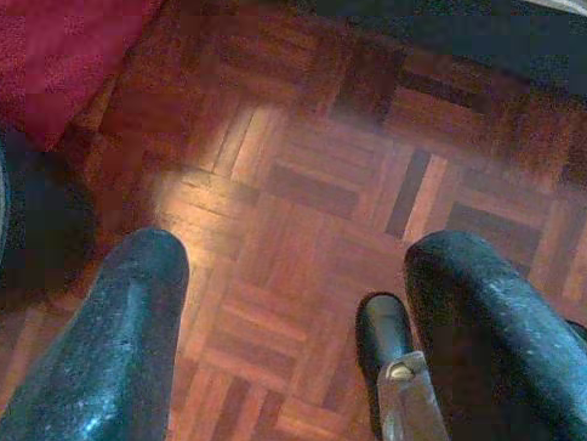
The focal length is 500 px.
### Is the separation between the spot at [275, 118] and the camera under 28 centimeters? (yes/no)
No

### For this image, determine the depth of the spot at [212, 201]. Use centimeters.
About 67.4 centimeters

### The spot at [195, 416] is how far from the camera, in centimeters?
About 65.0 centimeters

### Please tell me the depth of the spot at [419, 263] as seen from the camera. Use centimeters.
About 10.1 centimeters

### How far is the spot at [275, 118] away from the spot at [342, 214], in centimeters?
About 16.2 centimeters

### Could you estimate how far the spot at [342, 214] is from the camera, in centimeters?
About 67.3 centimeters

